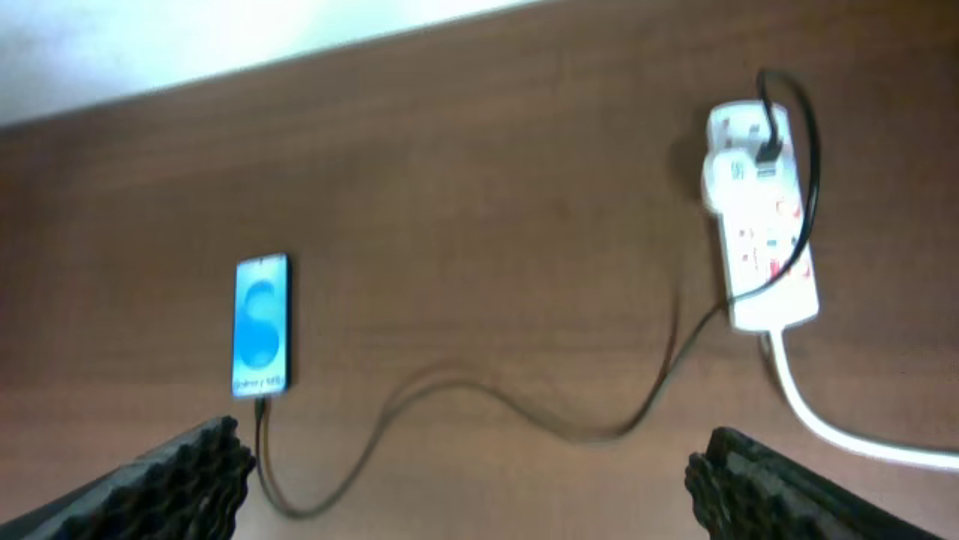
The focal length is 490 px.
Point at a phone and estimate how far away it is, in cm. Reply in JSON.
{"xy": [261, 312], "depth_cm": 56.0}
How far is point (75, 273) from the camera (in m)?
0.670
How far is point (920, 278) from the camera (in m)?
0.402
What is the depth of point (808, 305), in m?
0.402
